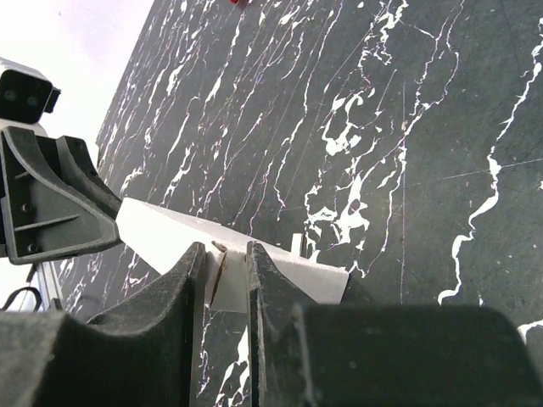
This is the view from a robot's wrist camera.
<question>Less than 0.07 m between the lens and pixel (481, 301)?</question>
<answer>No</answer>
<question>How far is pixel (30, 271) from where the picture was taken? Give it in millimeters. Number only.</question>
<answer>682</answer>
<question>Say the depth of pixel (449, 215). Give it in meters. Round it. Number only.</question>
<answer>0.17</answer>
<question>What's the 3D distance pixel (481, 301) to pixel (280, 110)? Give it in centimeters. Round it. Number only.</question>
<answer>19</answer>
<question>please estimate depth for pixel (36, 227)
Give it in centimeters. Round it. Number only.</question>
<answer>25</answer>
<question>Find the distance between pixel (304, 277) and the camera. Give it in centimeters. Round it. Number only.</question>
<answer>18</answer>
